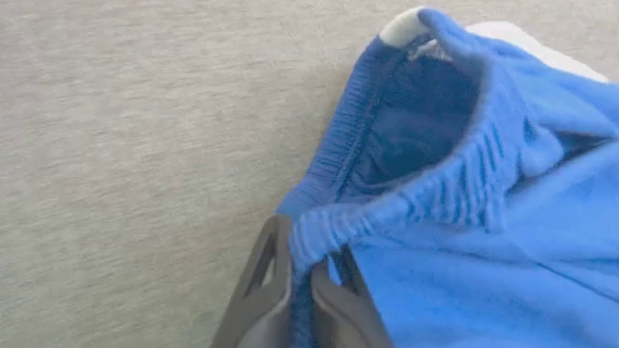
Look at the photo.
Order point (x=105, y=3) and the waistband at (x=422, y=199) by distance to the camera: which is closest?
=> The waistband at (x=422, y=199), I think.
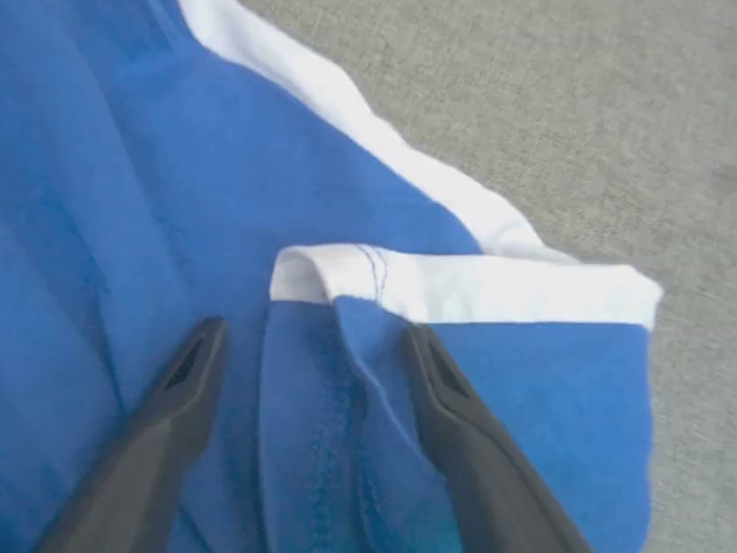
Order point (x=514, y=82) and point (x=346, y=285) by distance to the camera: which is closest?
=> Point (x=346, y=285), I think.
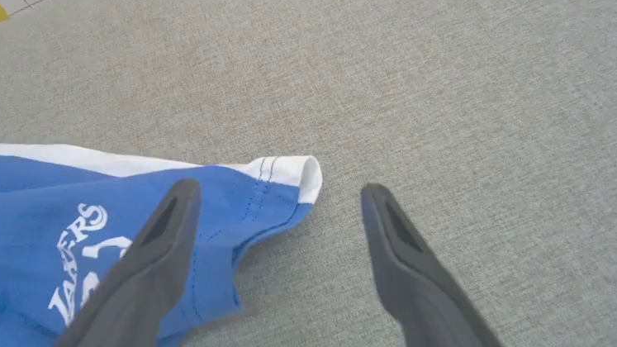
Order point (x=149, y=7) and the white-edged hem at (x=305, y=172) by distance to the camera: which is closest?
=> The white-edged hem at (x=305, y=172), I think.
